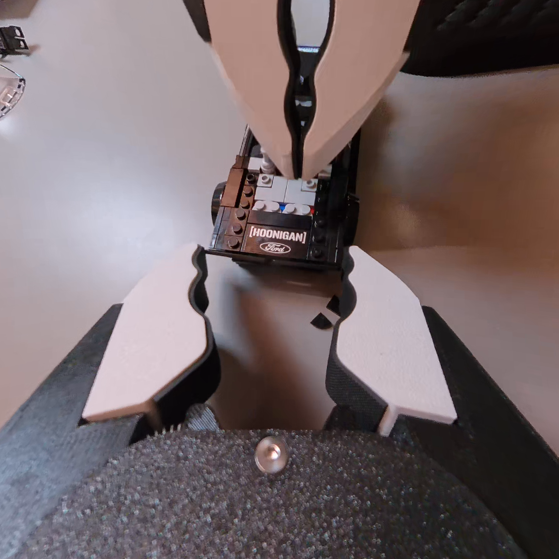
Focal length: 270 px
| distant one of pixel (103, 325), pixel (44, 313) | pixel (44, 313) |
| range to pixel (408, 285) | 15 cm |
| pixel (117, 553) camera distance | 4 cm |
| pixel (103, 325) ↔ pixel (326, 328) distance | 10 cm |
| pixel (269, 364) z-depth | 14 cm |
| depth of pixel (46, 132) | 20 cm |
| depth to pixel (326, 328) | 15 cm |
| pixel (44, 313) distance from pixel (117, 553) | 16 cm |
